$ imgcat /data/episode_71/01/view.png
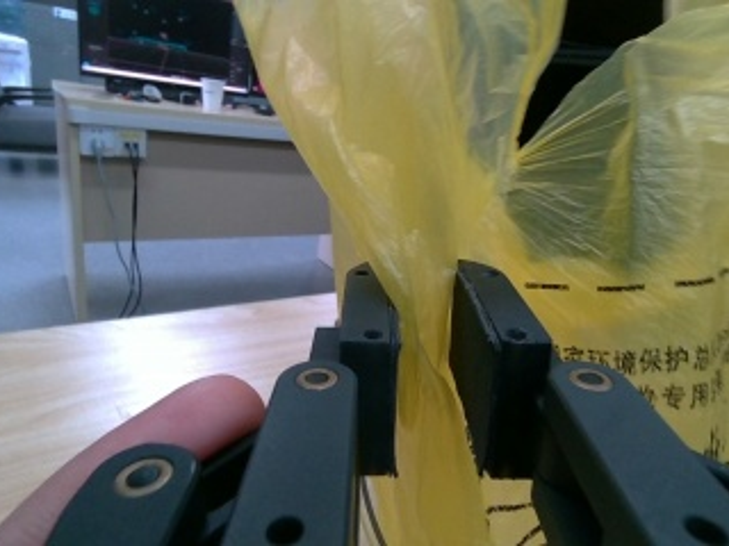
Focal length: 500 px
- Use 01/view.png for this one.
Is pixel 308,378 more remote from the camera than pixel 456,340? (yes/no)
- No.
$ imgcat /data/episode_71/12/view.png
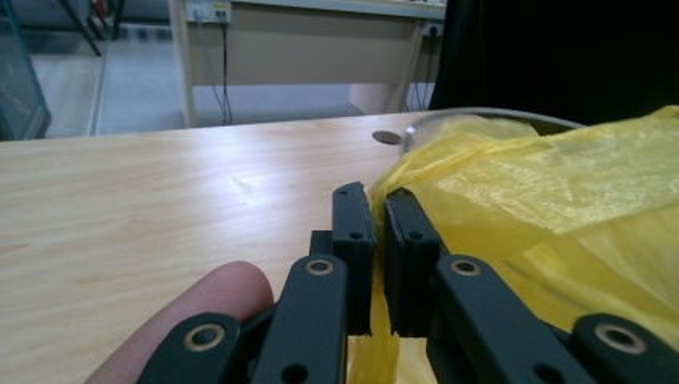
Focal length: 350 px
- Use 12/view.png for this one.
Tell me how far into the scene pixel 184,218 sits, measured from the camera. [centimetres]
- 32.3 cm.
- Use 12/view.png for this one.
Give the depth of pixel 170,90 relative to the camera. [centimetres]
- 227.9 cm.
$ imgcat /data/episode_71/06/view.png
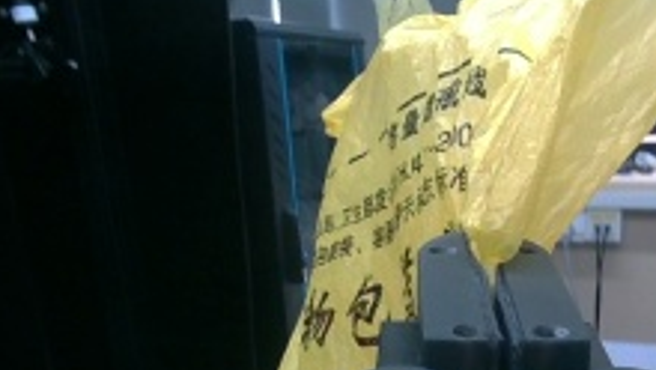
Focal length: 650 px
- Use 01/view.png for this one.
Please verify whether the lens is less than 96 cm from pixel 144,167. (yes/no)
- No.
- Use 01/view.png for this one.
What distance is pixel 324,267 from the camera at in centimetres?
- 247.2 cm.
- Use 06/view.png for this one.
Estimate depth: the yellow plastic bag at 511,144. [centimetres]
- 10.8 cm.
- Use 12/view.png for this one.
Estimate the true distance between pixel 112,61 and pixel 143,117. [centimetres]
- 107.9 cm.
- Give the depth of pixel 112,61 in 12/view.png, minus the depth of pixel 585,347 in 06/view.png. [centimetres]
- 250.9 cm.
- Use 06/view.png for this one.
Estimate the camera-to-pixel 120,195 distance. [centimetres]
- 153.9 cm.
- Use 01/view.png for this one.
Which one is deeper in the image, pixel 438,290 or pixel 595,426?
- Pixel 438,290.
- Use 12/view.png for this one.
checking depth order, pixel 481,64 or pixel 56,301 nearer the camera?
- Pixel 56,301.
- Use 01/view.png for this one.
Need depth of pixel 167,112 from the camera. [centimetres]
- 146.3 cm.
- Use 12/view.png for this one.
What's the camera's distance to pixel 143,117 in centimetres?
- 190.3 cm.
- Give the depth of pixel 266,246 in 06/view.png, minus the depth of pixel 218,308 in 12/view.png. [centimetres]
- 145.7 cm.
